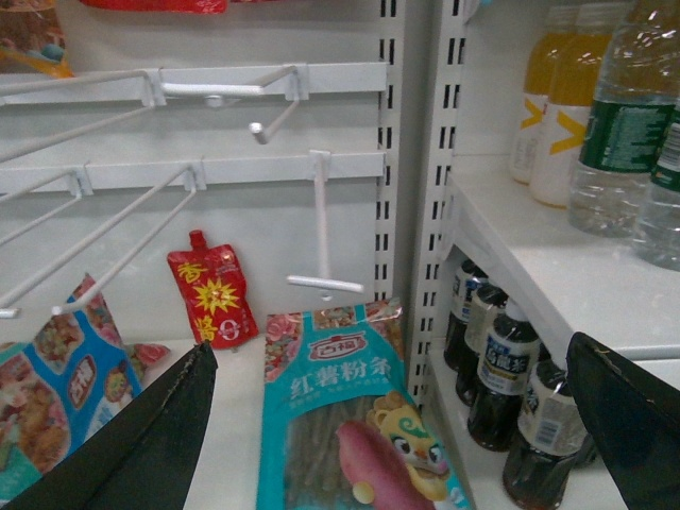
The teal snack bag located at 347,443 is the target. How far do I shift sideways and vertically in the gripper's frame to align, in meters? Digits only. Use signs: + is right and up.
[-0.007, -0.295]
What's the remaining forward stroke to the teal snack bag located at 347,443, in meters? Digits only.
0.199
